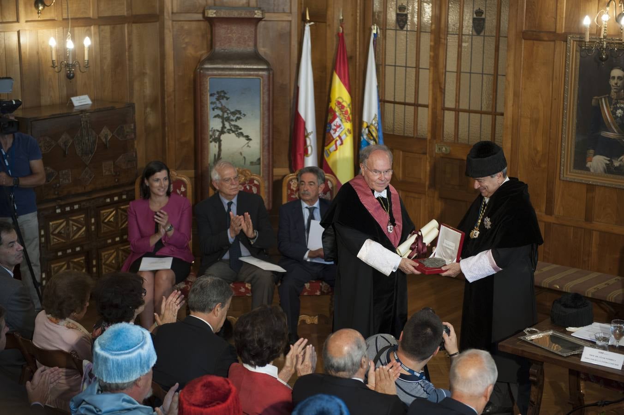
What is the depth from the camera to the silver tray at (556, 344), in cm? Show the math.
Edges: (527, 334), (580, 353)
Real size across the line of sight ≈ 29.3 cm
Size in pixels = sqrt((580 - 527)^2 + (353 - 334)^2) = 56 px
Focal length ≈ 780 px
Depth = focal length * real size / size in pixels = 780 * 29.3 / 56 = 408.1 cm
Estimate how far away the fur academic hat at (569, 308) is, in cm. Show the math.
Edges: (550, 310), (593, 310)
Real size across the line of sight ≈ 23.1 cm
Size in pixels = 593 - 550 = 43 px
Depth = focal length * real size / size in pixels = 780 * 23.1 / 43 = 419.0 cm
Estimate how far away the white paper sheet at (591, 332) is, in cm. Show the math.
Edges: (571, 334), (614, 342)
Real size across the line of sight ≈ 23.5 cm
Size in pixels = sqrt((614 - 571)^2 + (342 - 334)^2) = 44 px
Depth = focal length * real size / size in pixels = 780 * 23.5 / 44 = 416.6 cm
